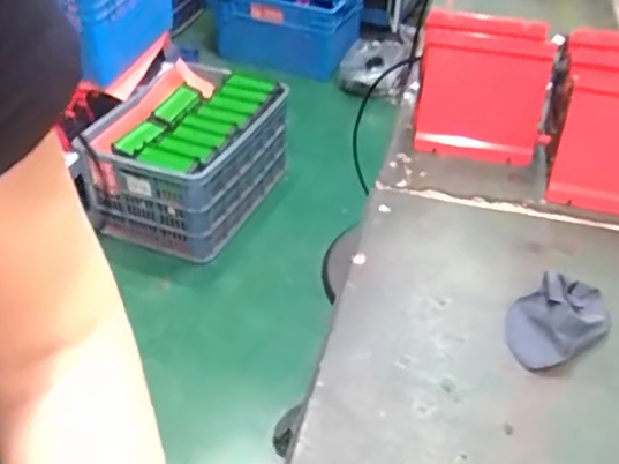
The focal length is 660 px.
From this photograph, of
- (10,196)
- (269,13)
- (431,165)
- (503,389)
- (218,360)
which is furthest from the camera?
(269,13)

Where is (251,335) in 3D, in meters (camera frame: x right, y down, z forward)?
(-0.141, 0.253, 1.615)

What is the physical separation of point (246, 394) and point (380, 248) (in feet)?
2.73

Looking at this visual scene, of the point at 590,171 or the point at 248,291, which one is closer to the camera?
the point at 590,171

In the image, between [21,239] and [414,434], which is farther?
[414,434]

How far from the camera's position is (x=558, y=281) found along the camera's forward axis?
27.49 inches

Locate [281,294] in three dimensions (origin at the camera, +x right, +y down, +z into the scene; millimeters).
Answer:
(-70, 159, 1667)

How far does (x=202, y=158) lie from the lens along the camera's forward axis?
1.63 metres

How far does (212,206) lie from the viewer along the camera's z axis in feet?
5.60

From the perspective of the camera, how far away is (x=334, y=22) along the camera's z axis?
7.192 ft

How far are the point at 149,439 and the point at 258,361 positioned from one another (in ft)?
4.03

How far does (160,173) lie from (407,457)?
122.2cm

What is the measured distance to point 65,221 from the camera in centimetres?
27.9

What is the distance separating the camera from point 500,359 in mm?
649

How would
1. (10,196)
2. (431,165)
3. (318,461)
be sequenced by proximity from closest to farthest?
(10,196) → (318,461) → (431,165)

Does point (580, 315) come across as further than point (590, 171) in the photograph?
No

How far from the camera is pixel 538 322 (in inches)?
26.55

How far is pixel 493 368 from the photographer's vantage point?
0.64 metres

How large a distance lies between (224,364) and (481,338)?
1007 mm

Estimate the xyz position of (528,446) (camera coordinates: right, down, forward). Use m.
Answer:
(0.193, 0.189, 0.571)

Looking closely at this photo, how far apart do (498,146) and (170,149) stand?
0.97 metres

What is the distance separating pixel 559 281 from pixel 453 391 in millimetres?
182

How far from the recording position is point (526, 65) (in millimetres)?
851
